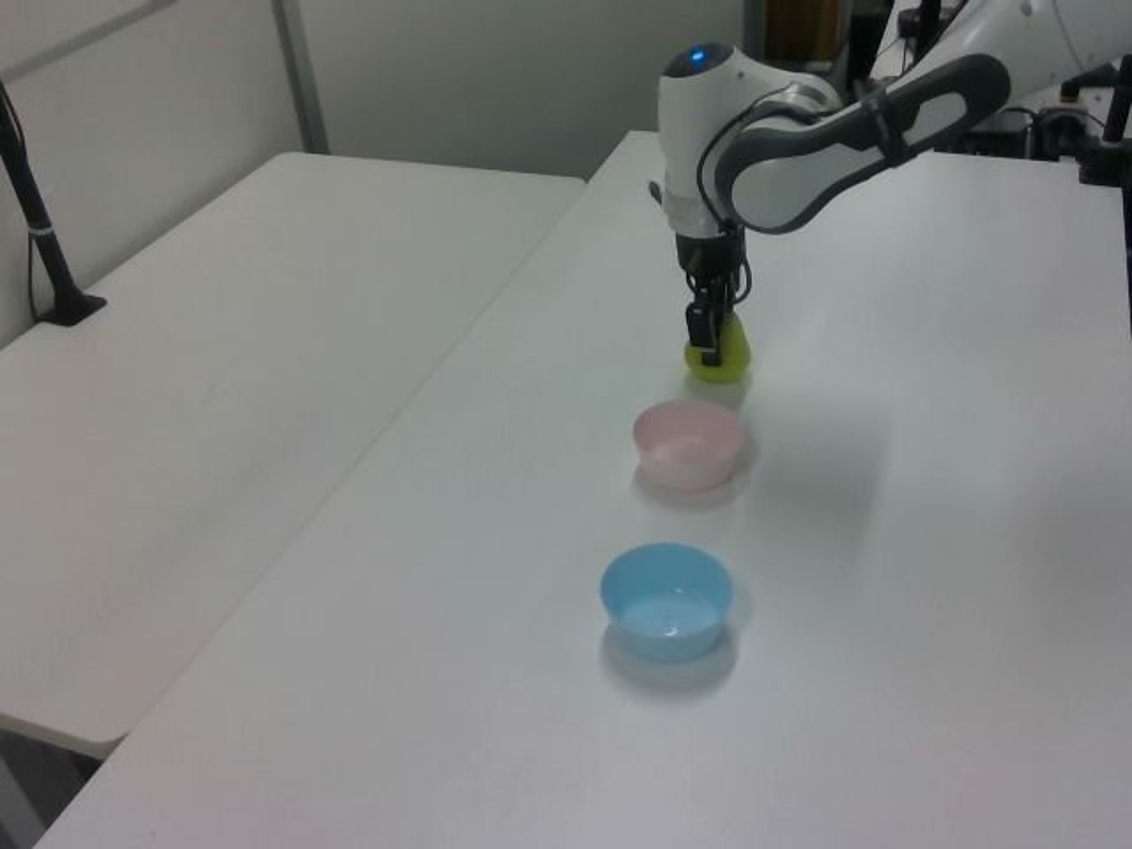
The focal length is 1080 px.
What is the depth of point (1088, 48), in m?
0.856
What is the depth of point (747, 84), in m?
1.012
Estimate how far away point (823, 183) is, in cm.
94.4
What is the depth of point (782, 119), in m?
0.969
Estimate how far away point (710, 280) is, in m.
1.153
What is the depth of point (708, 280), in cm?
115.3
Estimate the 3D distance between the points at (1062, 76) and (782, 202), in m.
0.243
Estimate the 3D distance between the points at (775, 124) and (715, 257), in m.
0.195
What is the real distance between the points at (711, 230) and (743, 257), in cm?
6.8
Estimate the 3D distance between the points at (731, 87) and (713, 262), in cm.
19.1
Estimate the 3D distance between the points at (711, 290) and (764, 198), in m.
0.211
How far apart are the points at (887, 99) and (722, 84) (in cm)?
17.1
